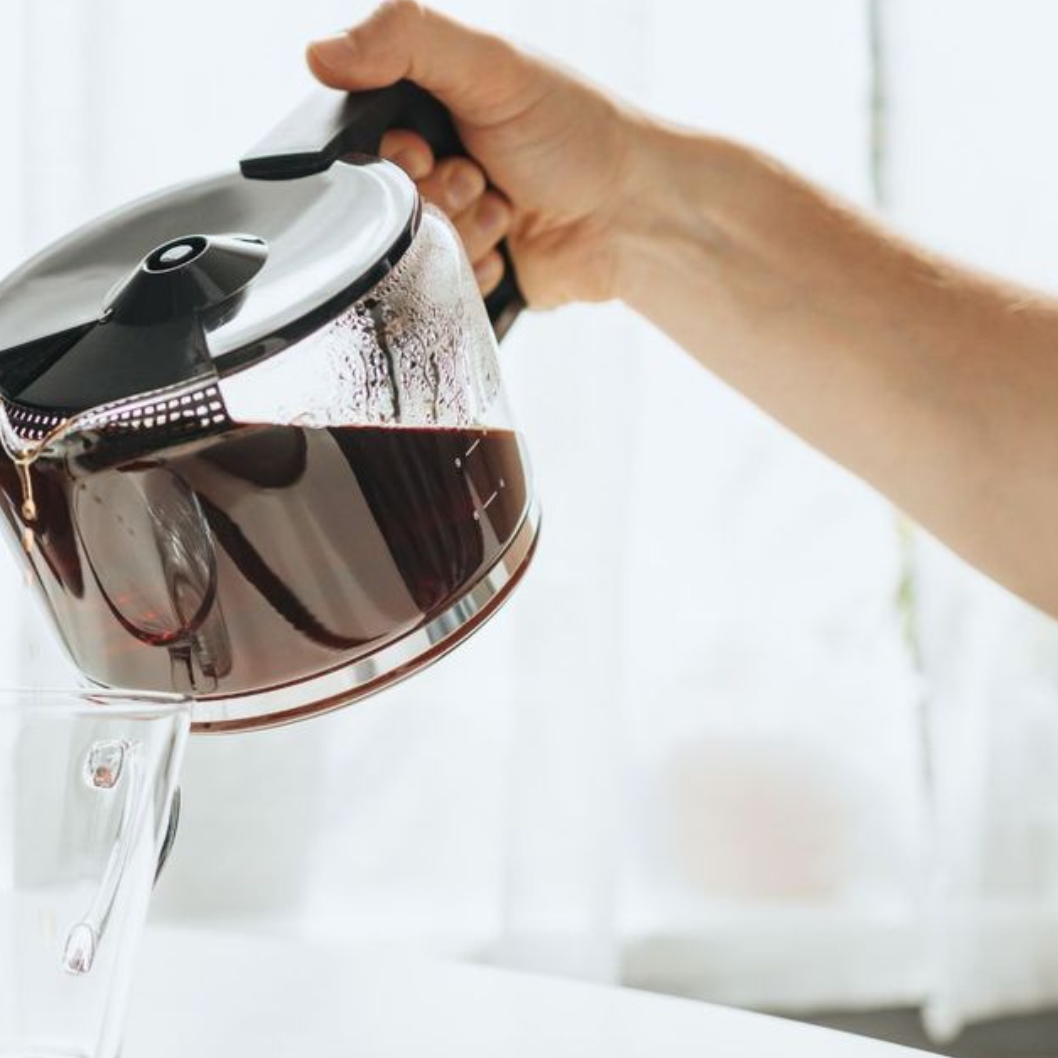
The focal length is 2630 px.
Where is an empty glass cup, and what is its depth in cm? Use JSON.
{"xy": [10, 885], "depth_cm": 65.1}
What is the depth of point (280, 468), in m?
0.674
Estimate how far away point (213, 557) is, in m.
0.682
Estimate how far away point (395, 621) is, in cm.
71.1
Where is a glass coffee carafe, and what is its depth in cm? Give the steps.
Position in the image: (257, 426)
Endpoints: (196, 724), (334, 97)
Size in pixels = sqrt((334 - 196)**2 + (724 - 97)**2) = 642 px
Actual size ~ 17.0 cm
Depth = focal length * actual size / size in pixels = 2630 * 17.0 / 642 = 69.6 cm
